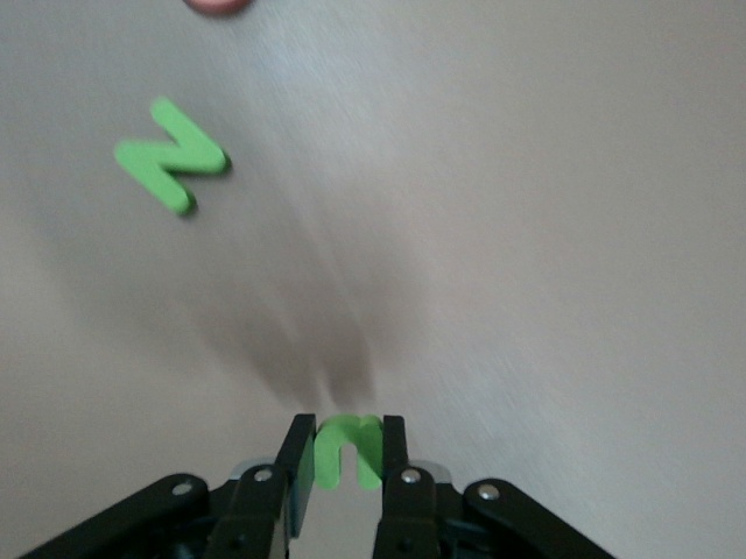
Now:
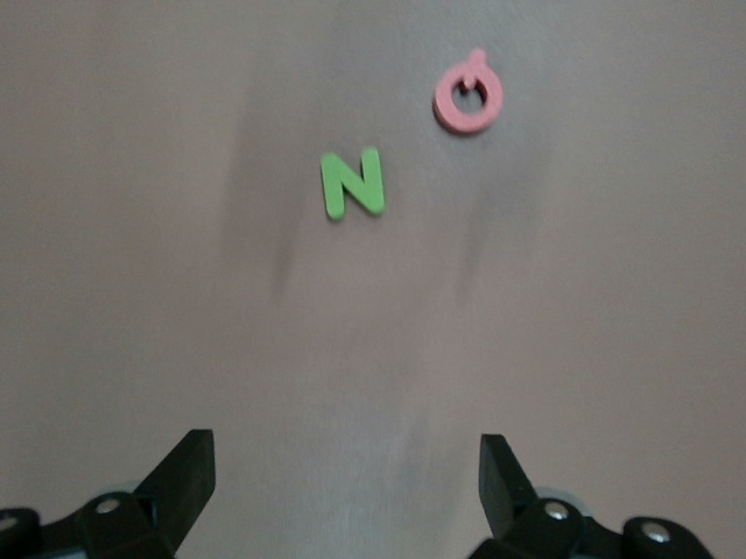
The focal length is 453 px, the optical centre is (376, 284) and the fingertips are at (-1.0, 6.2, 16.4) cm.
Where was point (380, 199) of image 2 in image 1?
[215, 150]
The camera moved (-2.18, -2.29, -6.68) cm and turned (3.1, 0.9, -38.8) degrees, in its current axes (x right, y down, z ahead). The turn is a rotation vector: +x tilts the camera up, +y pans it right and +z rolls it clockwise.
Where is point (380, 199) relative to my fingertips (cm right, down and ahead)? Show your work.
Same point in image 1: (215, 150)
Lens distortion: small
With the camera's turn undone = (215, 150) rotated by (-3.1, -0.9, 38.8) degrees = (321, 102)
Shift in y = 102 - 199 = -97 px
Pixels from centre = 102 - 284 = -182 px
Depth = (focal length · move down - pixels from centre · move ahead) / shift = (453 · (-2.29) - (-182) · (-6.68)) / (-97) = (-1037.37 - 1215.76) / (-97) = -2253.13 / (-97) = 23.2 cm
Right of the camera = (x - centre x) · depth / focal length = (380 - 376) · 23.2 / 453 = 0.2 cm
Down from the camera = (y - centre y) · depth / focal length = (199 - 284) · 23.2 / 453 = -4.4 cm
Offset = (right, down, depth) - fingertips = (0.2, -4.4, 23.2) - (-1.0, 6.2, 16.4) = (1.2, -10.6, 6.8) cm
Would closing now pinch that exact spot? no
